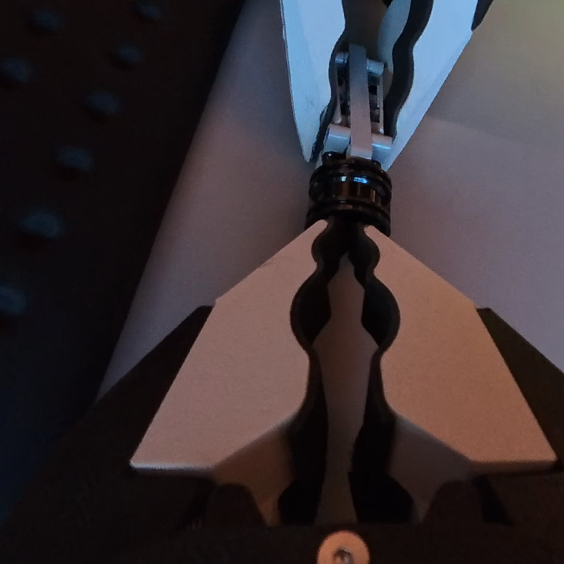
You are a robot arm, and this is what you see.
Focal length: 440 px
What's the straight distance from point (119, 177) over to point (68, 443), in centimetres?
8.4cm
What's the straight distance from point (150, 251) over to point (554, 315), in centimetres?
16.9cm
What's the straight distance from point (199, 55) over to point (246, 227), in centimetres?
6.5cm
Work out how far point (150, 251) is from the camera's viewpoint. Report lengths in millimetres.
Point (150, 251) sits about 149mm away.
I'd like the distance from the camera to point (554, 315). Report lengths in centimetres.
Close to 18.3cm.
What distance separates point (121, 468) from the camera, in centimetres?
That's 7.0cm.
